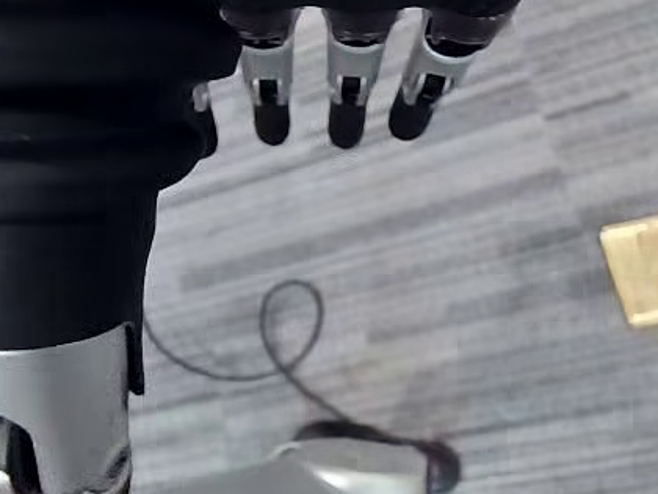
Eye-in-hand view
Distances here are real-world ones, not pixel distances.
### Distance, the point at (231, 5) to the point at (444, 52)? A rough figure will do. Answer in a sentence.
Measured in 3D, the distance from the point at (231, 5) to the point at (444, 52) is 3 in.

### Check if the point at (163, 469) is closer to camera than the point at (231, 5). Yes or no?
No.

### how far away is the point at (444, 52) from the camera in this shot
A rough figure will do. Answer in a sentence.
From the viewpoint of this photo, the point at (444, 52) is 5 in away.

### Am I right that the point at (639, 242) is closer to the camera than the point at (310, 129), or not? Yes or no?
Yes.

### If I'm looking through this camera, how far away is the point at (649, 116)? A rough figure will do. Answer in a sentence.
Looking through the camera, the point at (649, 116) is about 22 in away.

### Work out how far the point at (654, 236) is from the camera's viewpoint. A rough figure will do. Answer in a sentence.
The point at (654, 236) is at a depth of 21 in.

